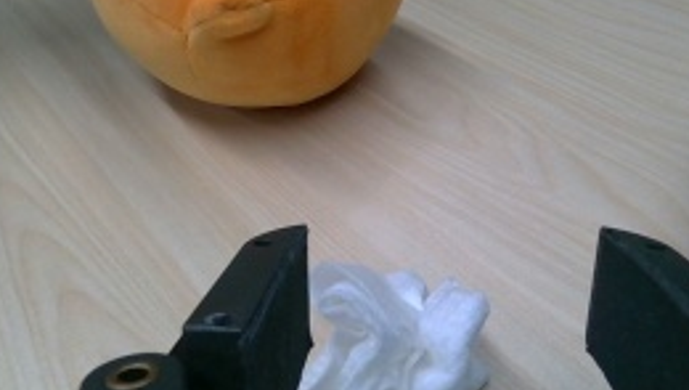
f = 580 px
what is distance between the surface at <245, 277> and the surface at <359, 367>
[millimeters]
around 63 mm
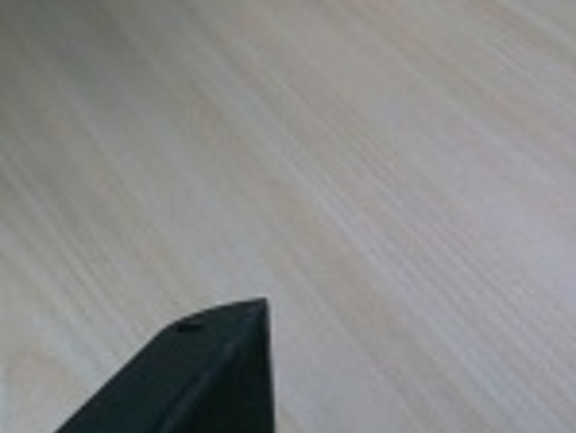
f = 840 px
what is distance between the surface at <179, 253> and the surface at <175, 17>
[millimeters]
around 93 mm
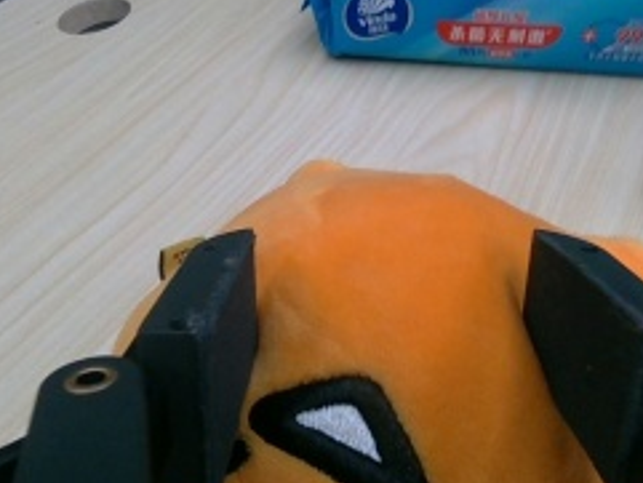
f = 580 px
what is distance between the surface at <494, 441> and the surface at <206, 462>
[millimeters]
around 43 mm
